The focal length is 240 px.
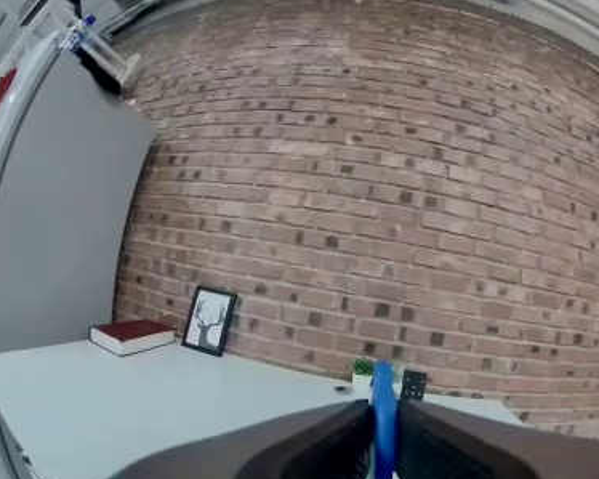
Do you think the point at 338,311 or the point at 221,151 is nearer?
the point at 338,311

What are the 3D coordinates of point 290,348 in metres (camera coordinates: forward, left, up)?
(0.713, 0.040, -0.330)

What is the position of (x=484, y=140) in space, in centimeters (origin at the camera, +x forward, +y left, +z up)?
(66.2, -60.3, 37.9)

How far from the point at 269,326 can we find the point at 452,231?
2.106ft

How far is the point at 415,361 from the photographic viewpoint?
590 mm

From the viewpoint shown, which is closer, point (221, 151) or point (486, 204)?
point (486, 204)

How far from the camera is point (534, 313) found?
494 mm

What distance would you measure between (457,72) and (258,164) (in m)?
0.837

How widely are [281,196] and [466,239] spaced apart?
0.610 meters

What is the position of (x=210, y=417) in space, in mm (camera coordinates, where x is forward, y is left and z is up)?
(403, 193, -325)

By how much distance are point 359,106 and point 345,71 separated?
0.650ft

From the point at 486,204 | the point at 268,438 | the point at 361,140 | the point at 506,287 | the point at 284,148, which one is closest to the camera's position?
the point at 268,438

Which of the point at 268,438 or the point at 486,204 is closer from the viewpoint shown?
the point at 268,438

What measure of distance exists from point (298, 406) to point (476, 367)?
1.766 ft

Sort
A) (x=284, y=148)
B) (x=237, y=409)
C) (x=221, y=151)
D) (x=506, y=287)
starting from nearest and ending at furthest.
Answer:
(x=237, y=409)
(x=506, y=287)
(x=284, y=148)
(x=221, y=151)

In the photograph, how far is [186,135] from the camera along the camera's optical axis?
3.385ft

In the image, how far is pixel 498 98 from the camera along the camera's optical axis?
2.223 feet

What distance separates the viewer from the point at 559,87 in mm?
607

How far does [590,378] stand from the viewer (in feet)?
1.154

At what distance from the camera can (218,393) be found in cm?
50.5

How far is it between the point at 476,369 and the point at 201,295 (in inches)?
36.47

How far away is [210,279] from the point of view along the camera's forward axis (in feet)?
2.778

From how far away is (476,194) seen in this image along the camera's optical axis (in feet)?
2.079
